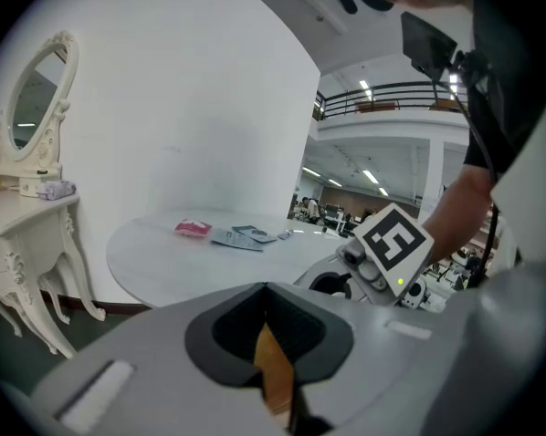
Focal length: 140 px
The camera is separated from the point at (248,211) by 82.1 centimeters.
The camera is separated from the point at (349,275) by 16.3 centimeters.
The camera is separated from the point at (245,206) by 79.7 centimeters.
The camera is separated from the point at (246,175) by 74.0 centimeters.
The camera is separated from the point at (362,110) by 220.6 centimeters.
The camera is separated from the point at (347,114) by 253.4 centimeters.
